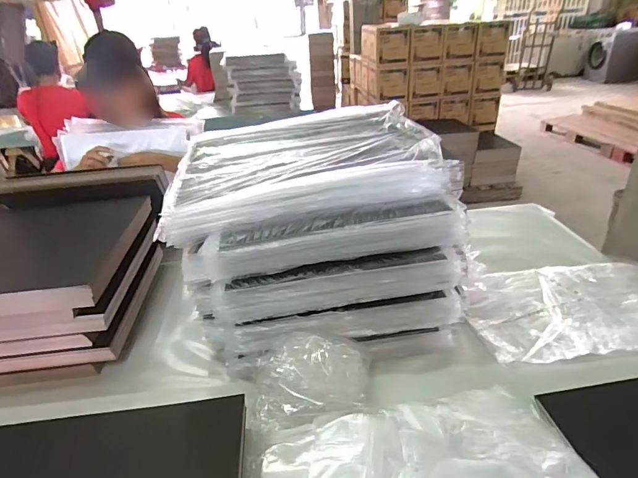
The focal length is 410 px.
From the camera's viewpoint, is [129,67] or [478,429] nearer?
[478,429]

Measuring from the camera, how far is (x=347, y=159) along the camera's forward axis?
794mm

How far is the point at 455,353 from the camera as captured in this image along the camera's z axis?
2.543ft

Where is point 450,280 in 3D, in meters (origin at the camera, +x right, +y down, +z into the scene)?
(0.232, 0.072, 0.718)

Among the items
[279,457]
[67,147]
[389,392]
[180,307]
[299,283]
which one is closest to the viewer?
[279,457]

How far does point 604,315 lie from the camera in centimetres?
79.7

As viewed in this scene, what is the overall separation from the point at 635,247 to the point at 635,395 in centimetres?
61.9

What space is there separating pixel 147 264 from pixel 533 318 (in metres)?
0.885

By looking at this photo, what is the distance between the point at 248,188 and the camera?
0.728 meters

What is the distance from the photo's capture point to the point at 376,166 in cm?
74.8

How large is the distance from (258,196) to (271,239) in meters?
0.093

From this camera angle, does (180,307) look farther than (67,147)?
No

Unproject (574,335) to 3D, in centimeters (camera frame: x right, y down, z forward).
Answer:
(47.5, 18.0, 76.0)

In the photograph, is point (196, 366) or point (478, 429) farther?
point (196, 366)

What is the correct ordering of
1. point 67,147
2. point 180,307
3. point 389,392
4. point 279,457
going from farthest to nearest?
1. point 67,147
2. point 180,307
3. point 389,392
4. point 279,457

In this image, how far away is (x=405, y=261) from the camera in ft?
2.393

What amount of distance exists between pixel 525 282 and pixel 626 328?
20.0 centimetres

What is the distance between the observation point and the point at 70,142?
1.365 meters

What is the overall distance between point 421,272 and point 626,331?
0.413 meters

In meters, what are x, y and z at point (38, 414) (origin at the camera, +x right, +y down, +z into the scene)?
(-0.536, 0.335, 0.781)

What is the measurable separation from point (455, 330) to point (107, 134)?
1223 mm

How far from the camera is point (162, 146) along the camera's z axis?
1.394m

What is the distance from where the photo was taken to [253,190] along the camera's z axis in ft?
2.354
